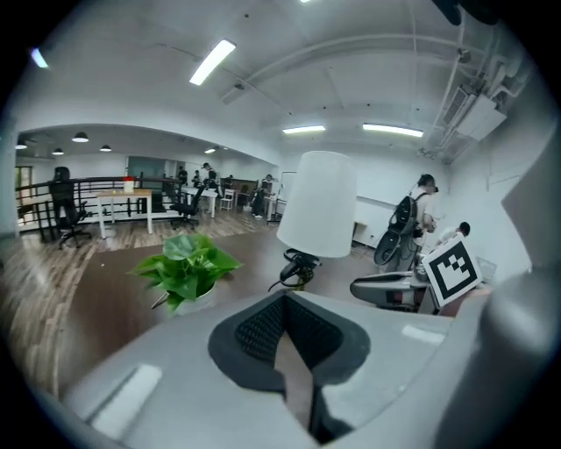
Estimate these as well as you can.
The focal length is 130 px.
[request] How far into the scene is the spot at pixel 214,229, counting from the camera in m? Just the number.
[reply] 2.75
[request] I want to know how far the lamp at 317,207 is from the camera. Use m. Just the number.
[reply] 0.21
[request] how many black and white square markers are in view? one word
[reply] One
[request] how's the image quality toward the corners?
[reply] The corners are blacked out by heavy fisheye vignetting.
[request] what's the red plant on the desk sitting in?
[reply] the plant is green, in a pale pot
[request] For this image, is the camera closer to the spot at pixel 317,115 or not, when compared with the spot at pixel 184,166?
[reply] yes
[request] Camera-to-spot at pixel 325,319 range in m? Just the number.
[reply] 0.06
